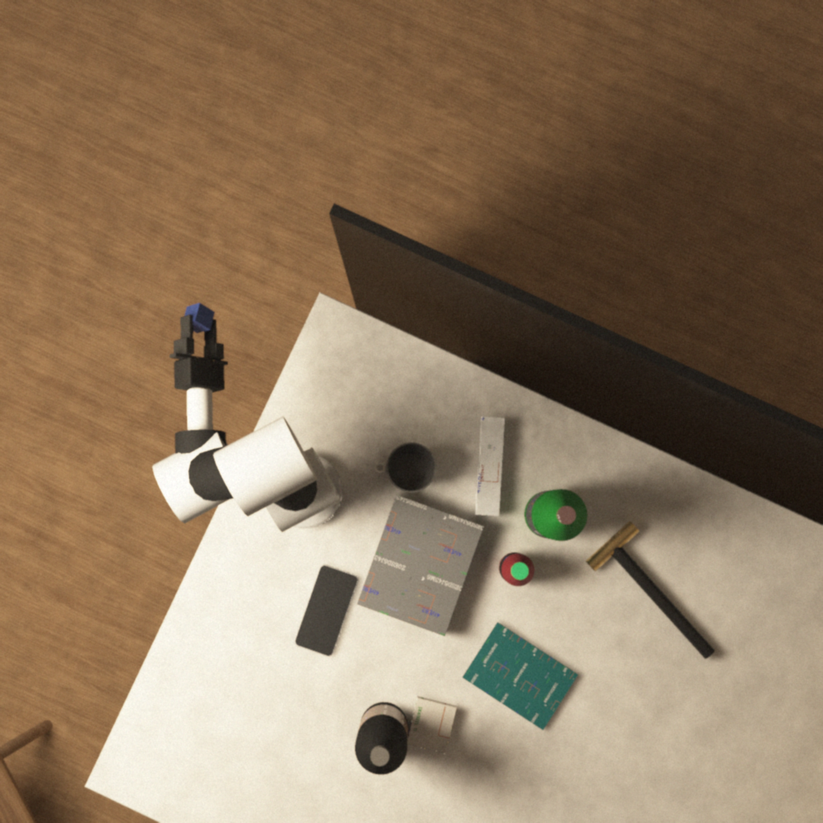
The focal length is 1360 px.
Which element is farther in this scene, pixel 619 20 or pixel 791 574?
pixel 619 20

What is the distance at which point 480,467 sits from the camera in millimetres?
2494

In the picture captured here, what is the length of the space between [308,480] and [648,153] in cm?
182.1

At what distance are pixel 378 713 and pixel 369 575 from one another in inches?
9.78

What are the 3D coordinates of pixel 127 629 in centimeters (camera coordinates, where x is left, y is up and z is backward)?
(70.2, -53.9, -336.1)

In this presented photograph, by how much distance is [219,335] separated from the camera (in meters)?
3.413

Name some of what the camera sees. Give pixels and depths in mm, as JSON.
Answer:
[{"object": "box", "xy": [431, 724], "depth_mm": 2471}, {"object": "bottle", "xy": [382, 738], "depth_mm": 2228}]

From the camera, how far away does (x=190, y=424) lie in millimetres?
2154

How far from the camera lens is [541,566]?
99.17 inches

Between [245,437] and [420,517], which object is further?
[420,517]

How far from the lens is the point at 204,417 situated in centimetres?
215.3

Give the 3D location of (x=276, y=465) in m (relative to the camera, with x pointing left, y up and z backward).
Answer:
(0.192, -0.077, -1.937)

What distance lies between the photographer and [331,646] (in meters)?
2.501

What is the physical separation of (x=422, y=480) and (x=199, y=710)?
0.590 m

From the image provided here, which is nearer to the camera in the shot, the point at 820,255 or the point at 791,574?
the point at 791,574

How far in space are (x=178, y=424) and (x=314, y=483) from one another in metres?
1.208

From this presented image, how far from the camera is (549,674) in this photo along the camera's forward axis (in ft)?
8.179

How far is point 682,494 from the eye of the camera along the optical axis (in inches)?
99.53
